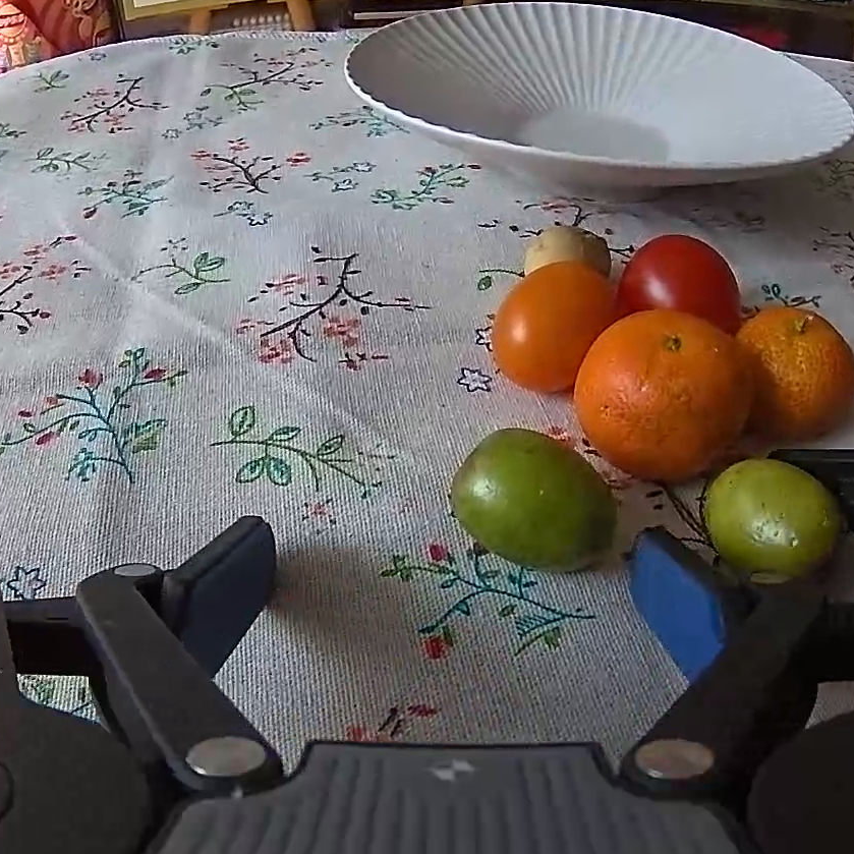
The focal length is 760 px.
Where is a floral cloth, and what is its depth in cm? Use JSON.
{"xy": [132, 297], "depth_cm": 22.3}
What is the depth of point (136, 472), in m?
0.17
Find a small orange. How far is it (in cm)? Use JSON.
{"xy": [665, 385], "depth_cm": 15.8}
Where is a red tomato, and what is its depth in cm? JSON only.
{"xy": [681, 275], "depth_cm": 19.2}
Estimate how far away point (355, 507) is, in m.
0.16
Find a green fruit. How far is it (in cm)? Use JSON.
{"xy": [528, 500], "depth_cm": 14.3}
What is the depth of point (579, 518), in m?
0.14
